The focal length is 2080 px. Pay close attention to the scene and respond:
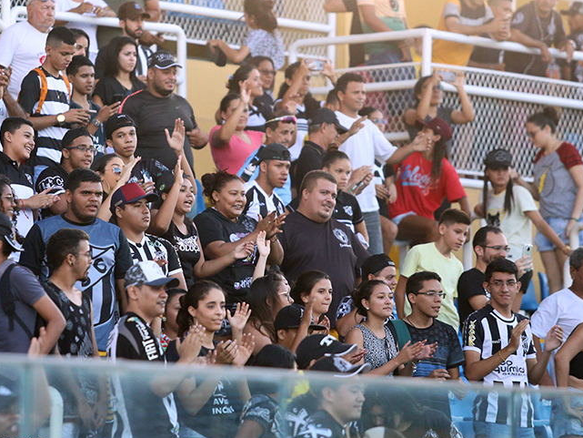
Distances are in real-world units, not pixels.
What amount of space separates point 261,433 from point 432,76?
12.6 m

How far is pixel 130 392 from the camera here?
7852 millimetres

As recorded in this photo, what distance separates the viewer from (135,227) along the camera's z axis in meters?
12.7

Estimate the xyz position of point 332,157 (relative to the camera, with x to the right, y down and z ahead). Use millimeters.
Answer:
(332, -495, 16880)

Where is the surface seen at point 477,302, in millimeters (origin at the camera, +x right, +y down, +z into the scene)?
(1327, 596, 14808)

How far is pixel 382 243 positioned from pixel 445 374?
562cm

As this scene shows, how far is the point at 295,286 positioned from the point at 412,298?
2.53 ft

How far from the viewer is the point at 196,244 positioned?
45.8 ft

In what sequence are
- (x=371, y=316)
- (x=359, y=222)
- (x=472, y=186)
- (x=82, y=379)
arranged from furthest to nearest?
(x=472, y=186), (x=359, y=222), (x=371, y=316), (x=82, y=379)

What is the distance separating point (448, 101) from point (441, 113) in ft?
1.36

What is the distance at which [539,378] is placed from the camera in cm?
1375

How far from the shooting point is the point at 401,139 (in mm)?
21264

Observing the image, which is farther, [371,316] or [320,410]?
[371,316]

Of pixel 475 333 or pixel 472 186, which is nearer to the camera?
pixel 475 333

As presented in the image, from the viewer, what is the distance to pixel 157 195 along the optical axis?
43.8 ft

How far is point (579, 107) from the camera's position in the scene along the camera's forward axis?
23.3m

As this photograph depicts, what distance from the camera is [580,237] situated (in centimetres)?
2034

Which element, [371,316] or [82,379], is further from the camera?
[371,316]

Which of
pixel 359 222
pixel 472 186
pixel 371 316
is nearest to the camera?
pixel 371 316

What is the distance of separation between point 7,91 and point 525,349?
13.5ft

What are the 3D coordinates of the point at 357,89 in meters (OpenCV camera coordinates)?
(0.61, -1.19, 19.15)

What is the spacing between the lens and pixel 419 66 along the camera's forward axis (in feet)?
70.3

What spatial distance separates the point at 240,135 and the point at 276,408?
984cm
